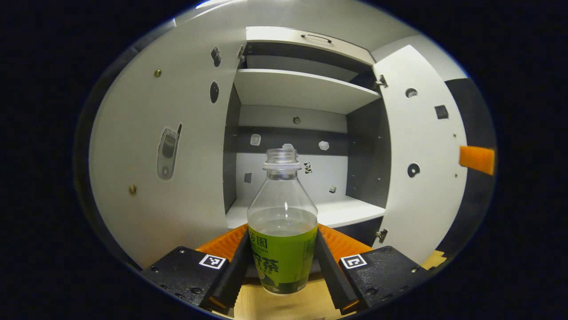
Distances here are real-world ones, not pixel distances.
the point at (270, 243) ↔ the point at (353, 197) distance: 54.4 centimetres
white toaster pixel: Not in view
bottle in frame: True
real distance the point at (305, 197) to the point at (317, 174): 46.7 centimetres
white cabinet in frame: True
